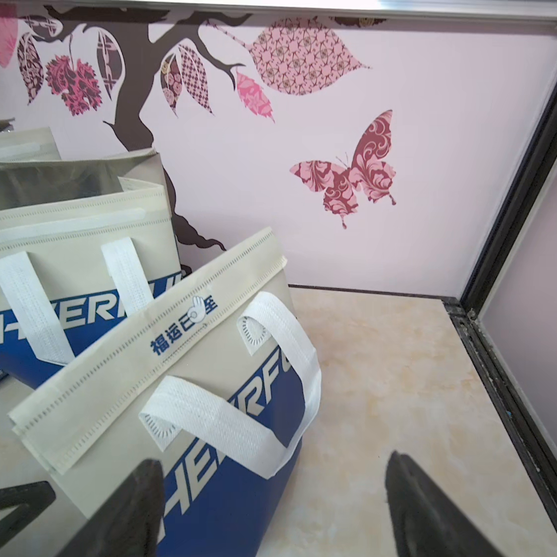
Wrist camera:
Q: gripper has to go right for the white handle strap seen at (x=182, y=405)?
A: Nope.
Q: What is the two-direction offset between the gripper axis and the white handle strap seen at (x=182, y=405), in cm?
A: Left by 5.6 cm and down by 5.9 cm.
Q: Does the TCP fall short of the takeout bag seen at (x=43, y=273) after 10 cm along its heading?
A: Yep.
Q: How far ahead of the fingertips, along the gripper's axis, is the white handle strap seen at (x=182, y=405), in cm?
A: 8.4 cm.
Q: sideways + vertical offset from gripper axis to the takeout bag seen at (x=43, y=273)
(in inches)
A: Left by 8.4 in and down by 1.5 in.
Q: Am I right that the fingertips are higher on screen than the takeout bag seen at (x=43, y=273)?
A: Nope.
